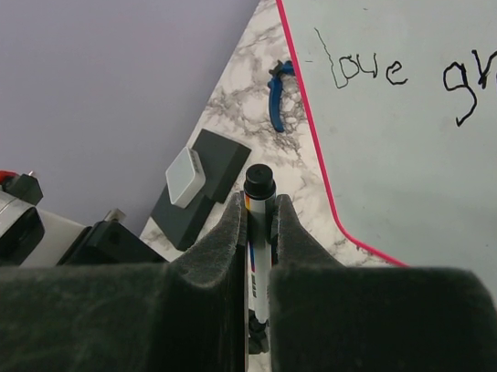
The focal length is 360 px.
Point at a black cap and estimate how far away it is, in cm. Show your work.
Location: (259, 185)
Edge pixels: (259, 164), (259, 199)
Size in the image = 199 - 164 = 35 px
Physical size ~ 1.1 cm
Distance from the camera = focal length * physical size / size in the image = 360 * 1.1 / 35 = 11.3 cm
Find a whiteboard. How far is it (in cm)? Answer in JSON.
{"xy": [429, 42], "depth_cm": 18.9}
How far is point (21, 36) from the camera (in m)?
0.610
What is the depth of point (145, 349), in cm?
3.1
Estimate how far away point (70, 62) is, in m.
0.659
